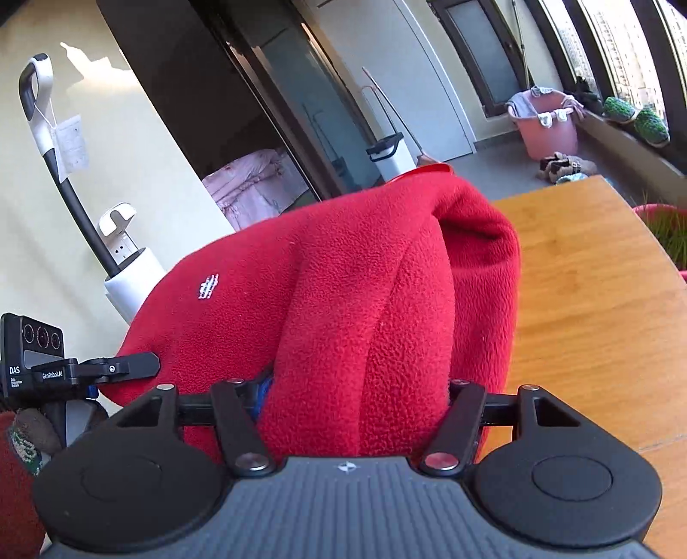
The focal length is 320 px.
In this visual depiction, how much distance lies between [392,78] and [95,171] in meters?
2.003

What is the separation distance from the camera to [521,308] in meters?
0.180

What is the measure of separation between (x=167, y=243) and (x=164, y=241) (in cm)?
1.1

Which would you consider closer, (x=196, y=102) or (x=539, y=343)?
(x=539, y=343)

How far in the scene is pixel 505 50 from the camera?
147.8 centimetres

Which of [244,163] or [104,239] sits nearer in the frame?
[104,239]

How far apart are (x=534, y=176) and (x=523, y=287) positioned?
61.58 inches

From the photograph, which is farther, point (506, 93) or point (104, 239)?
point (506, 93)

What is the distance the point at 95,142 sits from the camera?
582 millimetres

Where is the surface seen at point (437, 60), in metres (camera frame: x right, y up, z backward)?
(0.613, 1.581, -1.692)

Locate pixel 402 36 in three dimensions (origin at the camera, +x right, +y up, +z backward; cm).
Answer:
(37.8, 174.5, -164.1)

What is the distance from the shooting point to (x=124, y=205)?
0.569 meters

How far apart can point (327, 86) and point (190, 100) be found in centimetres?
95.8

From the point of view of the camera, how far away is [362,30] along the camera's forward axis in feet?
5.517

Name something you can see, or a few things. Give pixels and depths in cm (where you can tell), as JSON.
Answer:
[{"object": "stick vacuum", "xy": [44, 135]}, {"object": "pink laundry basket", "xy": [549, 142], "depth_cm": 128.8}, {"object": "wooden table", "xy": [592, 310], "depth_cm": 14.7}]

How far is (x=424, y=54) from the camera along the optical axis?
1690 millimetres

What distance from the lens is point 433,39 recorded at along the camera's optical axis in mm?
1606

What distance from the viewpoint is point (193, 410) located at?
3.18 inches
